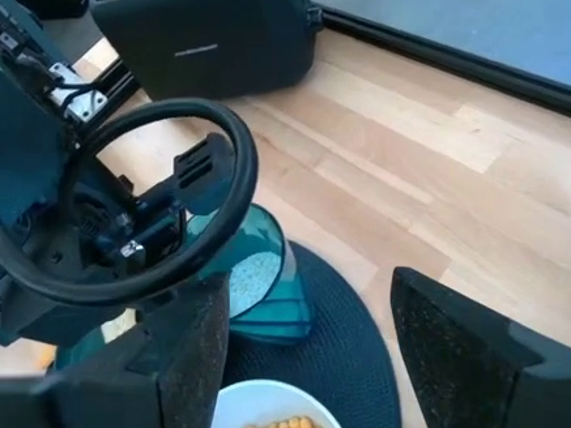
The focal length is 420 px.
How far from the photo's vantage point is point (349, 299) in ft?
1.340

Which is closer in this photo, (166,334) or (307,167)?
(166,334)

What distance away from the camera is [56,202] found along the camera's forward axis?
19.5cm

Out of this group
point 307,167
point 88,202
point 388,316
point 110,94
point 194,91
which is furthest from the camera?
point 110,94

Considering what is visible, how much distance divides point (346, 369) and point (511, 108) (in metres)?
0.320

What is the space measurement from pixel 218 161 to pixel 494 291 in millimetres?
286

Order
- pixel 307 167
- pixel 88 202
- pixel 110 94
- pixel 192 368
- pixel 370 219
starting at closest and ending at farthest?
pixel 192 368 → pixel 88 202 → pixel 370 219 → pixel 307 167 → pixel 110 94

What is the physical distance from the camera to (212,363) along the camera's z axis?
81 millimetres

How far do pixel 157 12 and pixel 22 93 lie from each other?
14.82 inches

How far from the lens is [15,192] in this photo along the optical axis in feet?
0.513

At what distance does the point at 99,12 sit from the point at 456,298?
52.8 centimetres

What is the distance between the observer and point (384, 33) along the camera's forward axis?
0.552m

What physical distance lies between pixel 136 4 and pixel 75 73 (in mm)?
312

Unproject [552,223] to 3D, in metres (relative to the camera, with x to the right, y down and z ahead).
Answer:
(0.240, 0.009, 0.388)

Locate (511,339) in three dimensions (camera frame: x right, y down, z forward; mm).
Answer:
(35, 20, 66)

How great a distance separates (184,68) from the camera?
53.4 centimetres

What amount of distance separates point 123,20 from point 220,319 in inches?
19.44

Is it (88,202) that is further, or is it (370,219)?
(370,219)

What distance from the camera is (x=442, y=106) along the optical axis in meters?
0.483

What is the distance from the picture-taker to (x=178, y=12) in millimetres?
466

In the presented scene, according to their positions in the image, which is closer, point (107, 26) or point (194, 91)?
point (107, 26)

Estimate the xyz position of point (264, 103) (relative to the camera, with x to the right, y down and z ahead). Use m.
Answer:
(-0.029, -0.150, 0.578)

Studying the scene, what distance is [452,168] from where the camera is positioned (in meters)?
0.444
